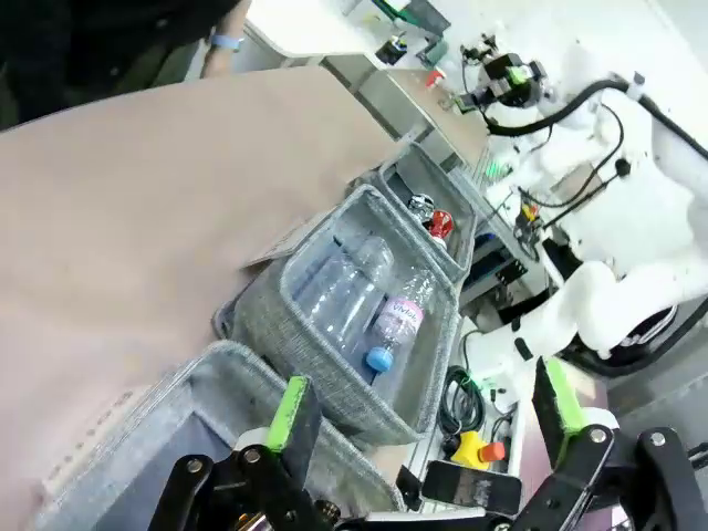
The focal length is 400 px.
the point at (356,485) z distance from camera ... 0.334 metres.
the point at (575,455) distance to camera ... 0.086 metres.
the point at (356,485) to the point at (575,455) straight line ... 0.294 metres.
